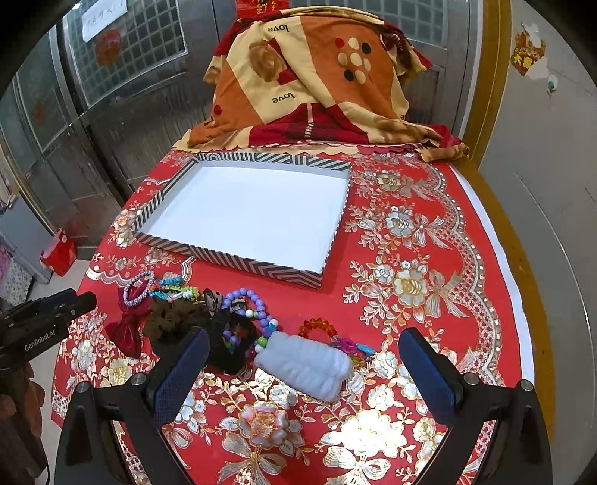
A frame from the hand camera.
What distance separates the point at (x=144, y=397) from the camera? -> 2.2 in
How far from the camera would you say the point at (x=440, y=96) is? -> 19.9 in
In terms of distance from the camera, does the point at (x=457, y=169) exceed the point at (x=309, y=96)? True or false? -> False
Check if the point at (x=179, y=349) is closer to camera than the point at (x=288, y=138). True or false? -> True
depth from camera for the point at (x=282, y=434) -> 7.1 in
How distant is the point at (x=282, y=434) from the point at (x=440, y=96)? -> 36.6 in
